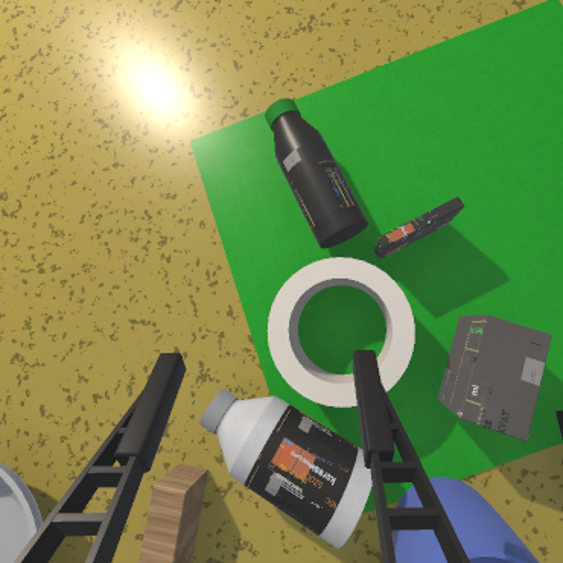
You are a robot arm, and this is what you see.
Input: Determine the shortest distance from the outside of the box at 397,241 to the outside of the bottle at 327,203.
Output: 2.0 cm
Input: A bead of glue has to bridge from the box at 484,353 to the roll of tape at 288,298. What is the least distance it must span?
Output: 3.7 cm
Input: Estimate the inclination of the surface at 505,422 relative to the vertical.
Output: 90°
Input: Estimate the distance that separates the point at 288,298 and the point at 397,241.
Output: 9.2 cm
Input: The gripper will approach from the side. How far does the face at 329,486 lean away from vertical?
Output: 73°
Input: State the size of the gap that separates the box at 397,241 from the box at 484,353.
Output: 7.3 cm
